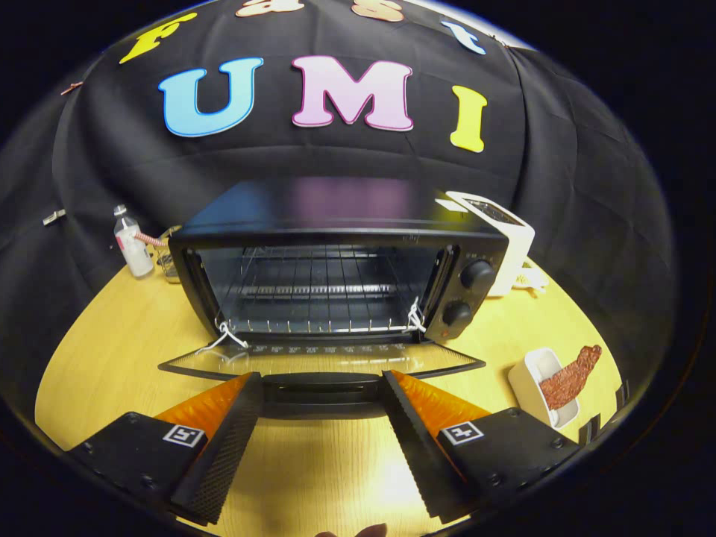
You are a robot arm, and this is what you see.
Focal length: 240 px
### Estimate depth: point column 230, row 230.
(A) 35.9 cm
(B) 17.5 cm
B

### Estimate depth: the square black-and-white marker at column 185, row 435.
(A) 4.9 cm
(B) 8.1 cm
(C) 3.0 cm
A

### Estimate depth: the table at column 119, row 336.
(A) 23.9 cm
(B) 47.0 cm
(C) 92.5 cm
A

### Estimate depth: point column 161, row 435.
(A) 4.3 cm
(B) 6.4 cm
A

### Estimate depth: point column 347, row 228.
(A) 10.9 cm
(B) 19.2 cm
B

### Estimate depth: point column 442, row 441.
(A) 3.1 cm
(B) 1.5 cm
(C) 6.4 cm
C

